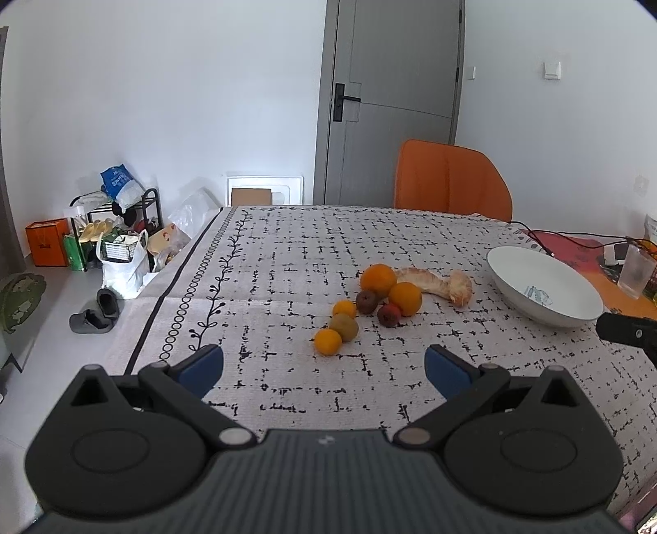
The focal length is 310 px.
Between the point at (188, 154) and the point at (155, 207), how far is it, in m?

0.403m

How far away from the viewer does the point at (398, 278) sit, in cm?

37.8cm

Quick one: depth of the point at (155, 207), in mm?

1706mm

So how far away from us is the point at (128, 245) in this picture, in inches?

54.6in

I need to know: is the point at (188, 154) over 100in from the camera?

nope

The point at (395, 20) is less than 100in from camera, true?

yep

